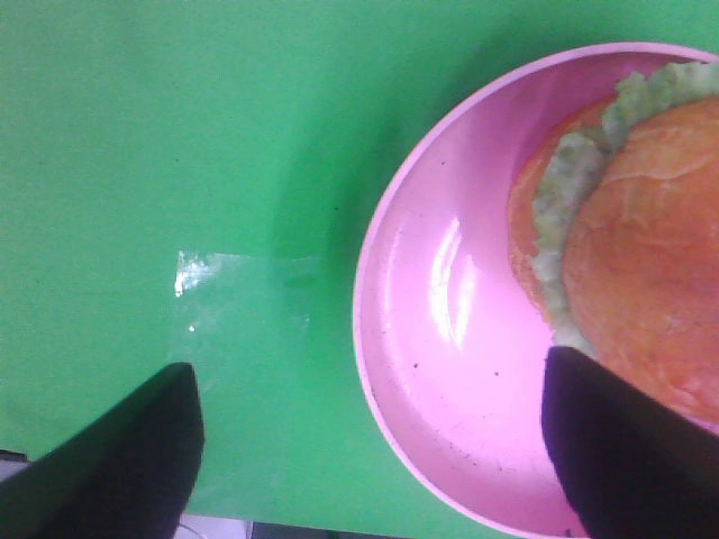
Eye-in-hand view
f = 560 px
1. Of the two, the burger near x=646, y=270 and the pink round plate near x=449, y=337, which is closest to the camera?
The nearer one is the burger.
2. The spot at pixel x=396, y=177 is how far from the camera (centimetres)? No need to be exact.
The camera is 20 cm from the spot at pixel x=396, y=177.
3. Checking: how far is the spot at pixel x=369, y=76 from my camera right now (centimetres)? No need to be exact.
Around 22 cm.
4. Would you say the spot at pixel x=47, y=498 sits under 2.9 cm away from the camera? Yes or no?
no
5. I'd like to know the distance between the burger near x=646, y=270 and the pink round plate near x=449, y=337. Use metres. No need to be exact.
Around 0.11 m, point to point.
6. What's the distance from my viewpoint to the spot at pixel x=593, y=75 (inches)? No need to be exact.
The depth is 8 in.
